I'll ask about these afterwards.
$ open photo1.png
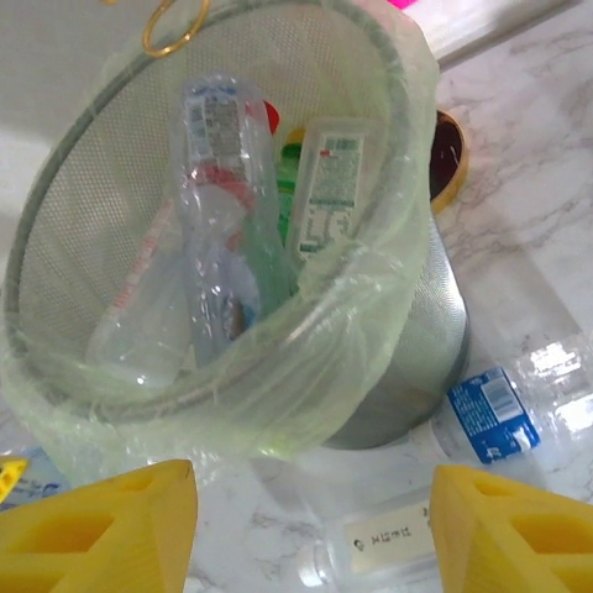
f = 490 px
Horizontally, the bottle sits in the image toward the right.
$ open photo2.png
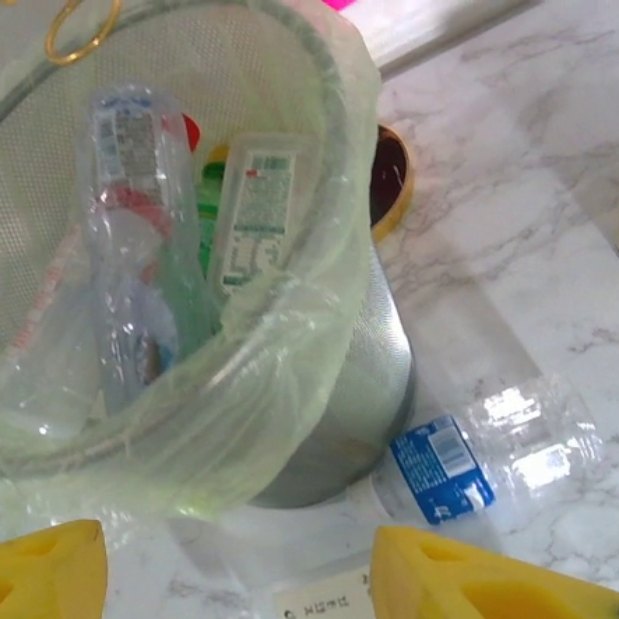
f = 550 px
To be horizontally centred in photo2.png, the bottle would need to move left.
